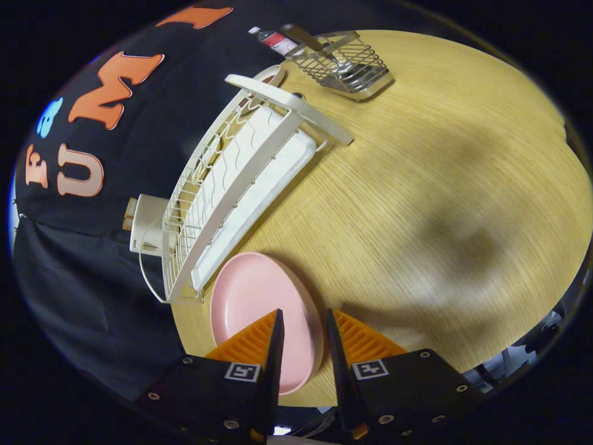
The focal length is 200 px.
Relative to the camera, the wooden table at pixel (442, 204) sits at a depth of 5 inches.
In this image, the depth of the surface at (173, 344) is roughly 27 inches.
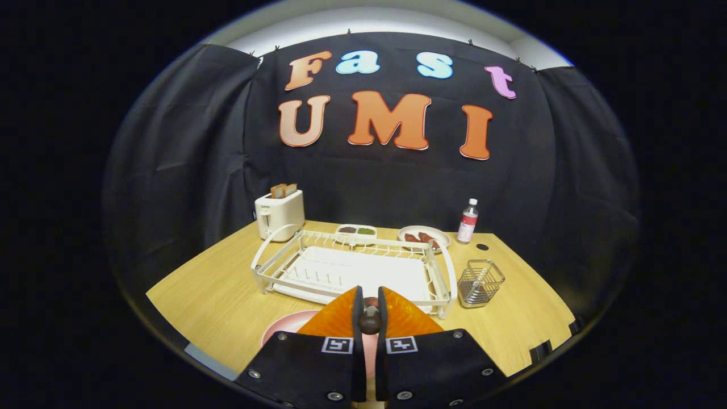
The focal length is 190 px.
Relative to the camera, the small two-part dish at pixel (356, 231) sits at a depth of 27 inches.
In this image, the depth of the dark spoon at pixel (370, 322) is roughly 3 inches.
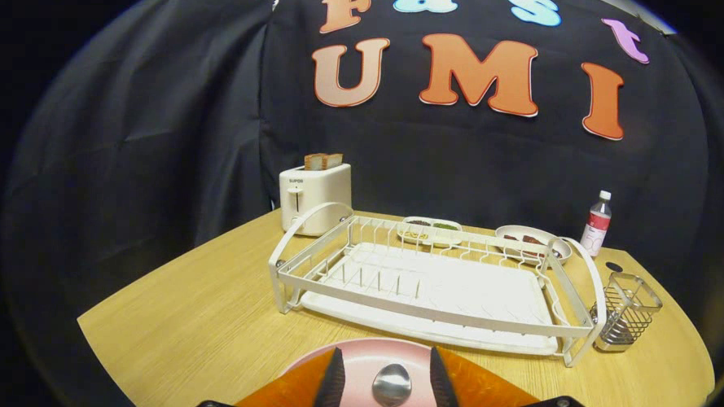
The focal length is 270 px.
Relative to the camera, the surface at (459, 149) sits at a depth of 29 inches.
In this image, the depth of the surface at (387, 246) is roughly 20 inches.
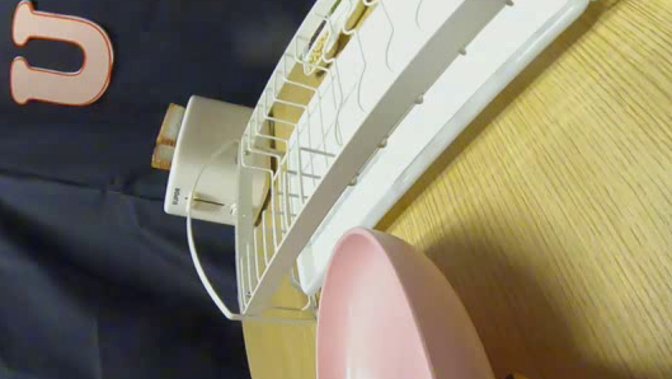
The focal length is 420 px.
Relative to the camera, the surface at (513, 136) sits at a depth of 7 inches.
In this image, the depth of the surface at (633, 196) is roughly 5 inches.
